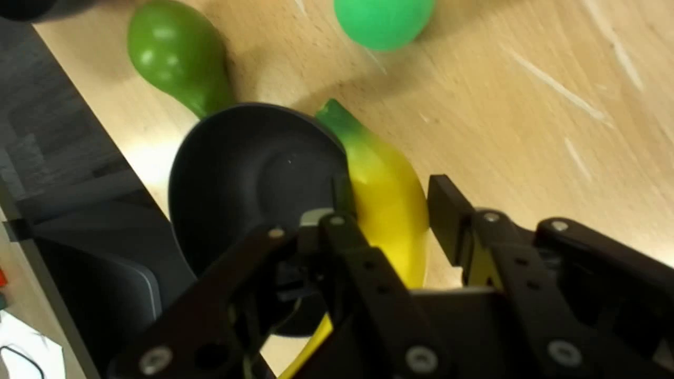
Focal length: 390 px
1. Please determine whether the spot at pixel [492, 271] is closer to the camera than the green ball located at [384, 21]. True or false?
True
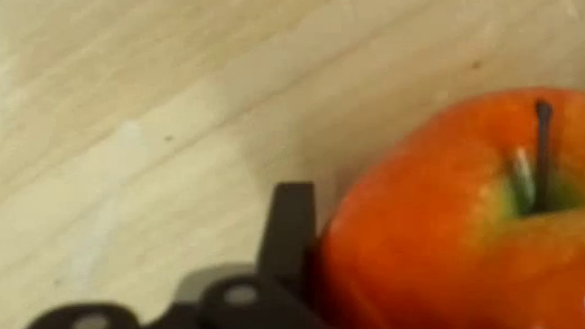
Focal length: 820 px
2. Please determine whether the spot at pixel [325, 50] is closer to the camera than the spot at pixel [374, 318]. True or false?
False
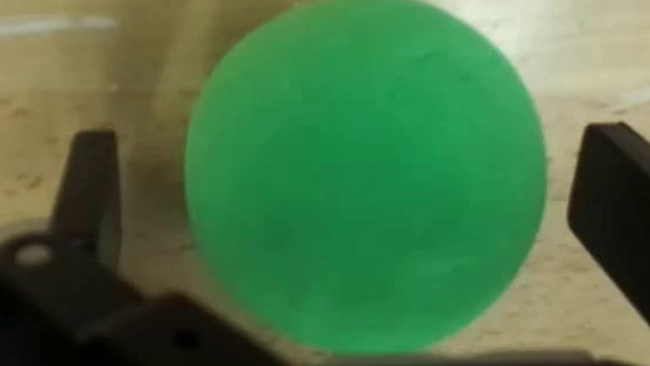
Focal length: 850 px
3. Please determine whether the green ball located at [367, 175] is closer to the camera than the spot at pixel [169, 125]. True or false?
True
